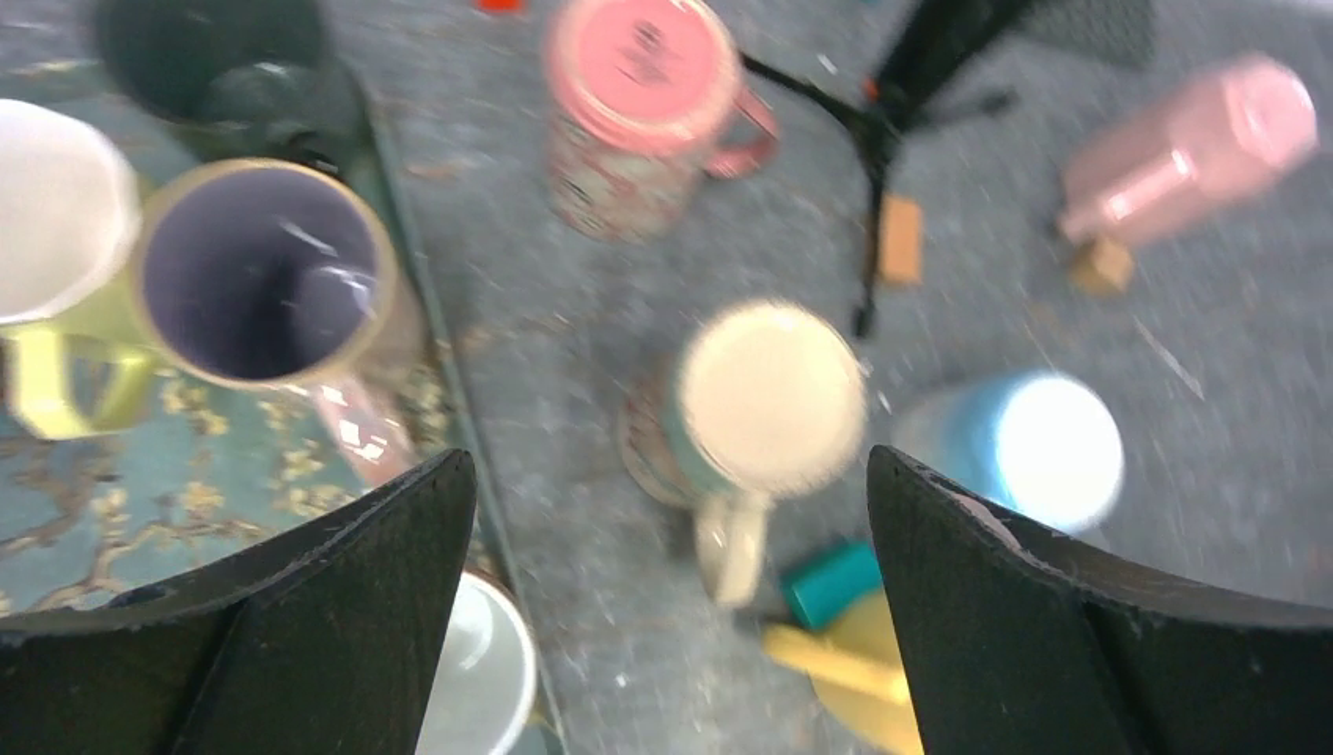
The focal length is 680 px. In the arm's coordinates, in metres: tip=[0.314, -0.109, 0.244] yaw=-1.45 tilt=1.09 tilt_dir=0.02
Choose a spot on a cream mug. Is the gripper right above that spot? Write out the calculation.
Cream mug: at (742, 423)
Spot straight below the gripper: (587, 496)
Offset right in the picture ≈ 0.046 m
Offset up in the picture ≈ 0.023 m
Picture right, in the arm's axes = (cos(yaw), sin(yaw)) = (cos(-1.45), sin(-1.45)) = (0.121, -0.993)
Picture up, in the arm's axes = (-sin(yaw), cos(yaw)) = (0.993, 0.121)
Move = offset right * picture right + offset up * picture up = 0.046 * (0.121, -0.993) + 0.023 * (0.993, 0.121) = (0.028, -0.043) m
New position = tip + move = (0.314, -0.109) + (0.028, -0.043) = (0.342, -0.152) m
Distance to move = sqrt(0.028^2 + (-0.043)^2) = 0.051 m
Lined up (within 0.02 m)? 0.051 >= 0.02, so no
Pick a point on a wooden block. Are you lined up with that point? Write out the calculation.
Wooden block: at (1104, 266)
Spot straight below the gripper: (587, 496)
Offset right in the picture ≈ 0.326 m
Offset up in the picture ≈ 0.146 m
Picture right, in the arm's axes = (cos(yaw), sin(yaw)) = (cos(-1.45), sin(-1.45)) = (0.121, -0.993)
Picture up, in the arm's axes = (-sin(yaw), cos(yaw)) = (0.993, 0.121)
Move = offset right * picture right + offset up * picture up = 0.326 * (0.121, -0.993) + 0.146 * (0.993, 0.121) = (0.184, -0.306) m
New position = tip + move = (0.314, -0.109) + (0.184, -0.306) = (0.498, -0.415) m
Distance to move = sqrt(0.184^2 + (-0.306)^2) = 0.357 m
Lined up (within 0.02 m)? 0.357 >= 0.02, so no
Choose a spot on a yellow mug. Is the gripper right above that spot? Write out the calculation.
Yellow mug: at (71, 187)
Spot straight below the gripper: (587, 496)
Offset right in the picture ≈ -0.195 m
Offset up in the picture ≈ 0.104 m
Picture right, in the arm's axes = (cos(yaw), sin(yaw)) = (cos(-1.45), sin(-1.45)) = (0.121, -0.993)
Picture up, in the arm's axes = (-sin(yaw), cos(yaw)) = (0.993, 0.121)
Move = offset right * picture right + offset up * picture up = -0.195 * (0.121, -0.993) + 0.104 * (0.993, 0.121) = (0.080, 0.206) m
New position = tip + move = (0.314, -0.109) + (0.080, 0.206) = (0.394, 0.097) m
Distance to move = sqrt(0.080^2 + 0.206^2) = 0.221 m
Lined up (within 0.02 m)? 0.221 >= 0.02, so no
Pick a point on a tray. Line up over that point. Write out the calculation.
Tray: at (131, 504)
Spot straight below the gripper: (587, 496)
Offset right in the picture ≈ -0.219 m
Offset up in the picture ≈ -0.005 m
Picture right, in the arm's axes = (cos(yaw), sin(yaw)) = (cos(-1.45), sin(-1.45)) = (0.121, -0.993)
Picture up, in the arm's axes = (-sin(yaw), cos(yaw)) = (0.993, 0.121)
Move = offset right * picture right + offset up * picture up = -0.219 * (0.121, -0.993) + (-0.005) * (0.993, 0.121) = (-0.031, 0.217) m
New position = tip + move = (0.314, -0.109) + (-0.031, 0.217) = (0.283, 0.108) m
Distance to move = sqrt((-0.031)^2 + 0.217^2) = 0.219 m
Lined up already (within 0.02 m)? 0.219 >= 0.02, so no
